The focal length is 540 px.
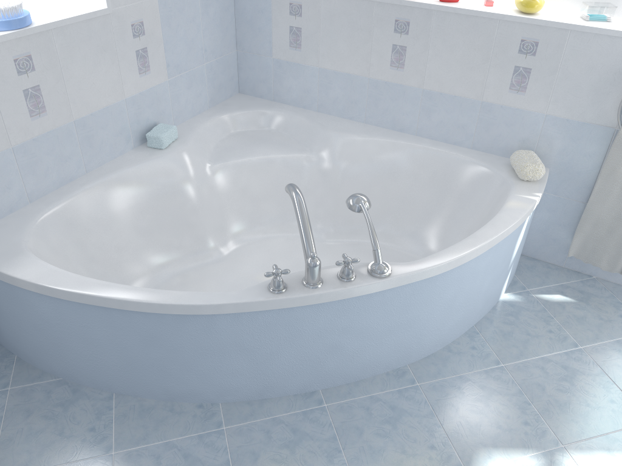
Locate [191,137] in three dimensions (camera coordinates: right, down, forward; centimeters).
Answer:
(-53, -42, 237)

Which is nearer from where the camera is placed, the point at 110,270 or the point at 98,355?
the point at 98,355

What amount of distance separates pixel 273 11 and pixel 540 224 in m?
1.54

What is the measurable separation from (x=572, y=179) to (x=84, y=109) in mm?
1918

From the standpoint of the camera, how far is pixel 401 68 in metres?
2.31

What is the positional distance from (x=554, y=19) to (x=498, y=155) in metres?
0.56

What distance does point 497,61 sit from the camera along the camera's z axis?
2.10 meters

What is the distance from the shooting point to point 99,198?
2038 millimetres

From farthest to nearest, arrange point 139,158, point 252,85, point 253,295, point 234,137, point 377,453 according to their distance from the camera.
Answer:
point 252,85 > point 234,137 > point 139,158 > point 377,453 > point 253,295

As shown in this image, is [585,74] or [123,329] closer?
[123,329]

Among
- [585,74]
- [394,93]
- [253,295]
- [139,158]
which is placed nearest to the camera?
[253,295]

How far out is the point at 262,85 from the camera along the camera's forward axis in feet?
8.88

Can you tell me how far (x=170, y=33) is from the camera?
224 cm

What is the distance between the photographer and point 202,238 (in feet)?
7.62

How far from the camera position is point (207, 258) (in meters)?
2.33

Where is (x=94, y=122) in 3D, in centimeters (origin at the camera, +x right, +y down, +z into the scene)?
(-82, -42, 203)

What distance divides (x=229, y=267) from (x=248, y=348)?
0.71 metres

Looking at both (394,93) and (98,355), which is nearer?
(98,355)

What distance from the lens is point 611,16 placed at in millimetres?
1928

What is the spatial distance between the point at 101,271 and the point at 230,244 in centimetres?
58

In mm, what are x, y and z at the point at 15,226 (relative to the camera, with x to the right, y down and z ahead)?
(-976, -23, 1779)

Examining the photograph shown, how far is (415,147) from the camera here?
237cm

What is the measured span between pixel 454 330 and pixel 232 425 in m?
0.86
